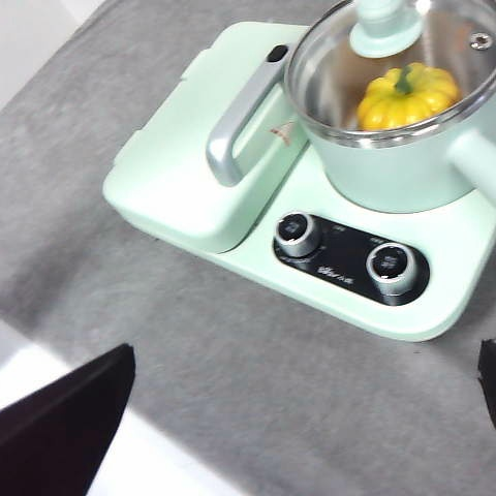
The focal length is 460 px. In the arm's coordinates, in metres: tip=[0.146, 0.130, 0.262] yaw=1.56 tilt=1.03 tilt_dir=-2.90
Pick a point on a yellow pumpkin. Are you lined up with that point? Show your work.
Yellow pumpkin: at (408, 97)
Spot straight below the gripper: (444, 491)
Error right in the image: about 0.030 m, after correcting for the viewing angle (in raw pixels, the point is left of the landing spot)
Error up in the image: about 0.250 m
Image right, in the arm's axes = (cos(yaw), sin(yaw)) = (cos(1.56), sin(1.56)) = (0.011, 1.000)
Image up, in the arm's axes = (-sin(yaw), cos(yaw)) = (-1.000, 0.011)
Move = error right * image right + error up * image up = 0.030 * (0.011, 1.000) + 0.250 * (-1.000, 0.011) = (-0.250, 0.033) m
Goal = tip + move = (0.146, 0.130) + (-0.250, 0.033) = (-0.104, 0.163) m
Length of the move = sqrt((-0.250)^2 + 0.033^2) = 0.252 m
Lined up (within 0.02 m)? 0.252 >= 0.02, so no
